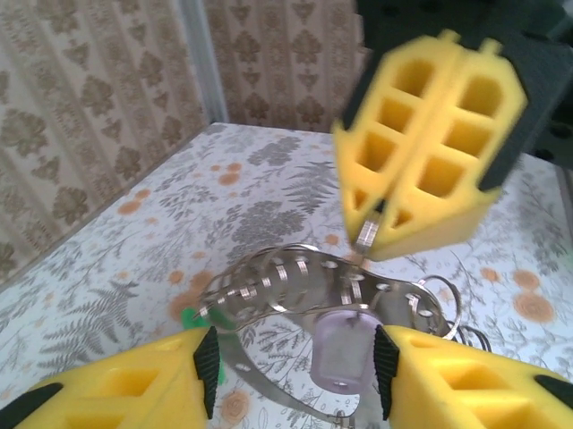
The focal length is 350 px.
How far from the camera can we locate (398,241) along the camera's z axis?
101 millimetres

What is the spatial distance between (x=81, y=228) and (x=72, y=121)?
17.9 cm

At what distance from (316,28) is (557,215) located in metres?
0.528

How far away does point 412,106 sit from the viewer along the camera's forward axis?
0.328 feet

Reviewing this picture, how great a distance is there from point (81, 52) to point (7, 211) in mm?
280

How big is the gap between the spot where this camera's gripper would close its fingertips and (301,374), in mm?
287

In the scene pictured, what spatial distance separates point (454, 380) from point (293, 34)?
75.1cm

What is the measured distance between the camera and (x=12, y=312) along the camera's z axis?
45.2cm

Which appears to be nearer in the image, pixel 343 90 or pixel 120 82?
pixel 120 82

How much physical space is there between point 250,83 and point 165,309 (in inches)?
22.87

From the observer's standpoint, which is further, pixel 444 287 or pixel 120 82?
pixel 120 82

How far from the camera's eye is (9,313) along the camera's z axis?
1.481 feet

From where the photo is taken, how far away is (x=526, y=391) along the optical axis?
0.060 m

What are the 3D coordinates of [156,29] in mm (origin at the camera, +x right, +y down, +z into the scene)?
(-270, -375, 700)

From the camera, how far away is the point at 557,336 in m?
0.353

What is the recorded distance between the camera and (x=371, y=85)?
4.19 inches

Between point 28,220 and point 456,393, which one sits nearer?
point 456,393

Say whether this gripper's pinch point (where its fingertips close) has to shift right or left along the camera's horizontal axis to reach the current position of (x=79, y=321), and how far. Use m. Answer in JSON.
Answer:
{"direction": "left", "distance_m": 0.264}

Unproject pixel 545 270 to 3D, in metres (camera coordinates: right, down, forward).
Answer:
(0.310, 0.067, 0.417)

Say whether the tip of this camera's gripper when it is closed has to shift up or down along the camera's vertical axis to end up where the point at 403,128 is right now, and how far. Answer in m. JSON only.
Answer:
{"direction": "up", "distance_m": 0.061}

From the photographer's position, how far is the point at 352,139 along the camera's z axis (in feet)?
0.351

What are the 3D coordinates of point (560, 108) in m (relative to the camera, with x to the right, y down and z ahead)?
(0.094, -0.037, 0.120)

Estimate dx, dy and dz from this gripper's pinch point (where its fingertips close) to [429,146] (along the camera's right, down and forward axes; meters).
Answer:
(0.037, -0.054, 0.003)

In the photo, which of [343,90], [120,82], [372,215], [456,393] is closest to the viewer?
[456,393]

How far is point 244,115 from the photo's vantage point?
34.81 inches

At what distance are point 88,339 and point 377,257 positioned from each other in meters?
0.422

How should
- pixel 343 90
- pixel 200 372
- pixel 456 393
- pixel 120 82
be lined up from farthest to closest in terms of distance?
pixel 343 90 > pixel 120 82 > pixel 200 372 > pixel 456 393
